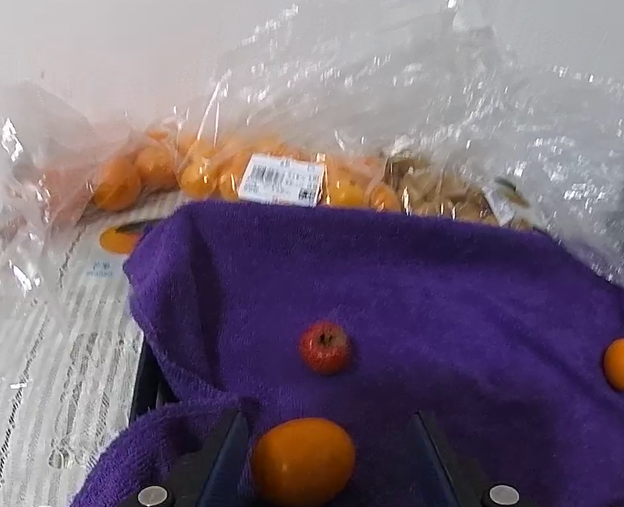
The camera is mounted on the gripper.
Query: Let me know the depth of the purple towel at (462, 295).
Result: ~23.8 centimetres
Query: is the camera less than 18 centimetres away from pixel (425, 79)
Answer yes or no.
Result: no
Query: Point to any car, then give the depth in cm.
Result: car not found
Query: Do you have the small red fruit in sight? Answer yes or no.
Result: yes
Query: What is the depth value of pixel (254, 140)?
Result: ~29.9 centimetres
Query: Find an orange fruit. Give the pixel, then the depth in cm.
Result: (301, 470), 11.1 centimetres
